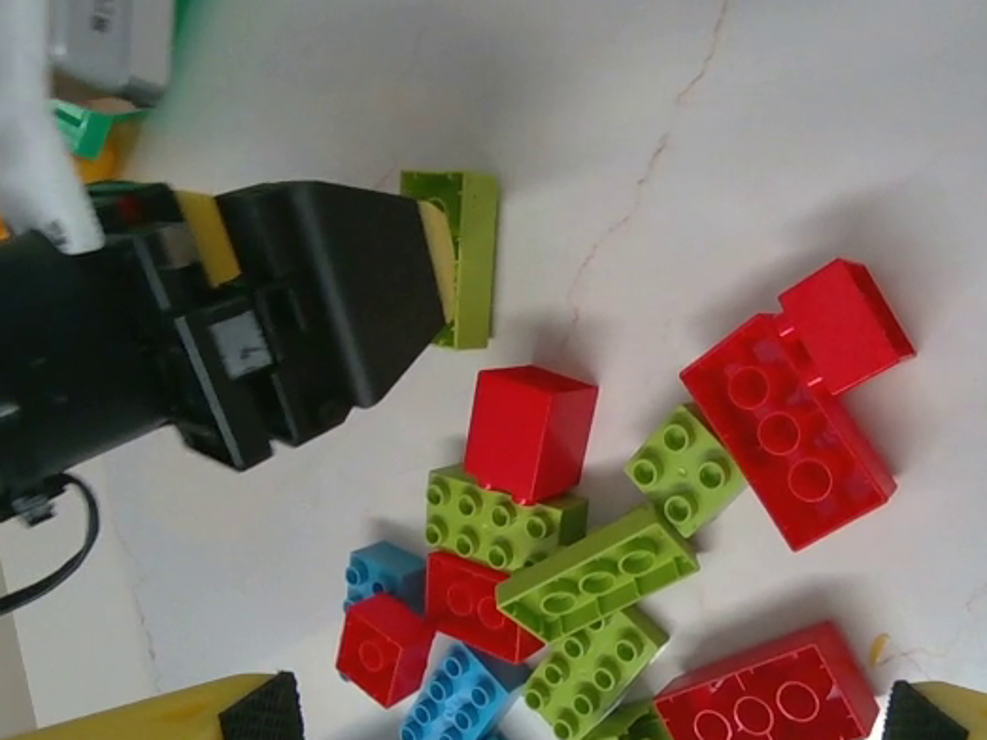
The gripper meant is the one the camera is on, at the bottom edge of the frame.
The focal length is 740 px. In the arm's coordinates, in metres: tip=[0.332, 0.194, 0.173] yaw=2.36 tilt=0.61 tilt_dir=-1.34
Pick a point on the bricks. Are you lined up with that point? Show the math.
Bricks: pixel (606, 580)
Where the gripper would land if it went straight down: (839, 503)
Error right in the picture ~ -0.077 m
Error up in the picture ~ -0.037 m
Picture right, in the arm's axes = (cos(yaw), sin(yaw)) = (cos(2.36), sin(2.36)) = (-0.710, 0.704)
Picture up, in the arm's axes = (-sin(yaw), cos(yaw)) = (-0.704, -0.710)
Move = error right * picture right + error up * picture up = -0.077 * (-0.710, 0.704) + (-0.037) * (-0.704, -0.710) = (0.081, -0.028) m
New position = tip + move = (0.332, 0.194) + (0.081, -0.028) = (0.413, 0.166) m
Distance to move = sqrt(0.081**2 + (-0.028)**2) = 0.086 m
Lined up (within 0.02 m)? 0.086 >= 0.02, so no
